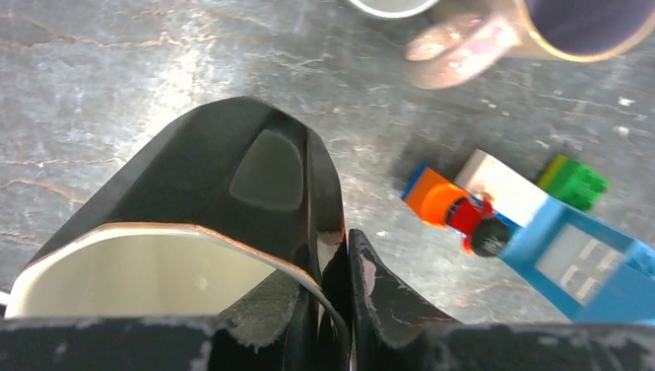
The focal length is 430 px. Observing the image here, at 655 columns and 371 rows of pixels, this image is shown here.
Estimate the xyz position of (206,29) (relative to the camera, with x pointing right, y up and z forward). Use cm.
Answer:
(-7.9, 10.3, 28.1)

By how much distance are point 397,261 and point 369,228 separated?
0.134 feet

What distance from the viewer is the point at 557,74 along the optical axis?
325 mm

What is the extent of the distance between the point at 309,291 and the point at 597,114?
0.34 m

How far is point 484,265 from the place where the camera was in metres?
0.37

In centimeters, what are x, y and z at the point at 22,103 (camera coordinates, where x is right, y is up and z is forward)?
(-19.8, 5.3, 28.0)

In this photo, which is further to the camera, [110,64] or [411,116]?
[411,116]

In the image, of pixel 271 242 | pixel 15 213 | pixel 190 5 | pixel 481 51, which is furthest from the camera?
pixel 15 213

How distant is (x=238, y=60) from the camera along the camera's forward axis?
0.952 ft

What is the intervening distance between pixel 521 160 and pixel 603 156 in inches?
3.00

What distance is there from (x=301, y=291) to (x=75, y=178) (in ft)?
0.88

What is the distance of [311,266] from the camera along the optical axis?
0.10m

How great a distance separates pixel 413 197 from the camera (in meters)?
0.31

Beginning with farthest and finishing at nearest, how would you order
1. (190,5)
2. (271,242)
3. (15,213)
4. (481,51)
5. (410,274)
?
(410,274) > (15,213) > (190,5) > (481,51) > (271,242)

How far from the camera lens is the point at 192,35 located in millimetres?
281

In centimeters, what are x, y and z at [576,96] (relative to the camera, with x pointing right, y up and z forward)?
(19.9, 7.1, 33.2)

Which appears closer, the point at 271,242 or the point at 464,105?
the point at 271,242

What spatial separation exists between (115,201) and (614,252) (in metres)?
0.29

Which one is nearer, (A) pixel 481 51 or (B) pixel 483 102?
(A) pixel 481 51

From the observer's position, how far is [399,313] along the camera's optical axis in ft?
0.26

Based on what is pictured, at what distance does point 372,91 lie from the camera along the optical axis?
1.014ft

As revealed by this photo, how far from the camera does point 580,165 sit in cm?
31.0

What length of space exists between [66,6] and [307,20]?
0.493 feet
